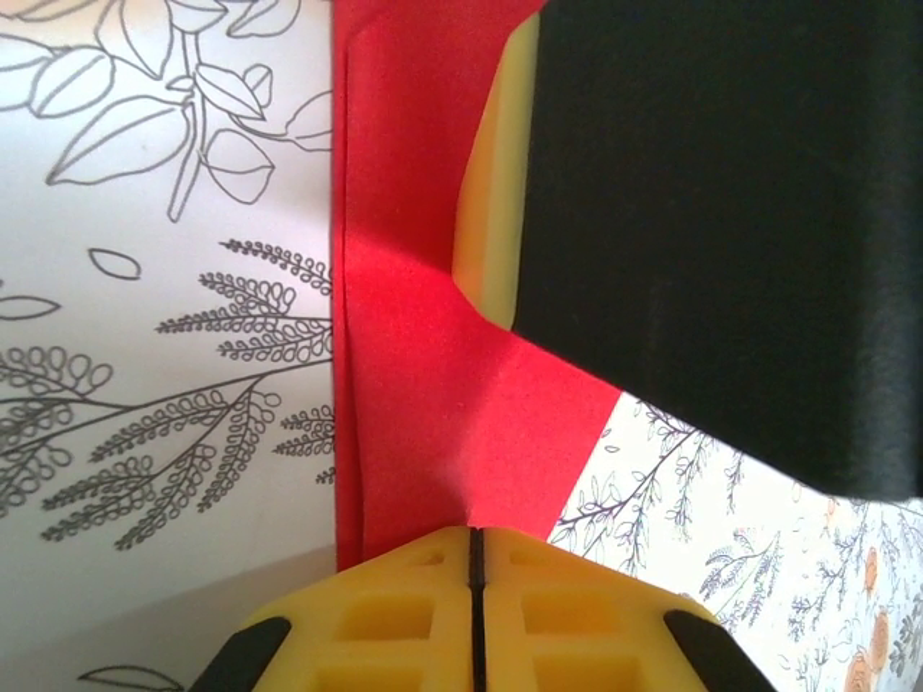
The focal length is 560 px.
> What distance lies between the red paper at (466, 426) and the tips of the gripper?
around 21 mm
